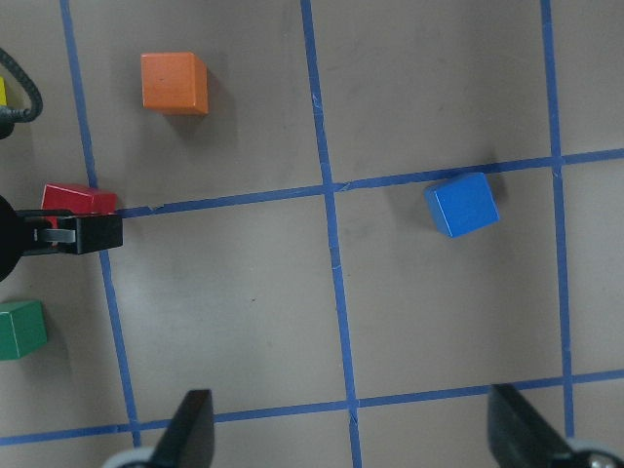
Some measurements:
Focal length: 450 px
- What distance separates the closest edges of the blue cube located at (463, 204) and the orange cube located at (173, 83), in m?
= 0.230
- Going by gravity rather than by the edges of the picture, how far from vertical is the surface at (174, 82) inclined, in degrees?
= 88
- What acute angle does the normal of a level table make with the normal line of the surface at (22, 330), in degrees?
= 88
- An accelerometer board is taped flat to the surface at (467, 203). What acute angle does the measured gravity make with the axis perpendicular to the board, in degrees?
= 3
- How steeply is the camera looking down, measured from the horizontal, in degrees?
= 83
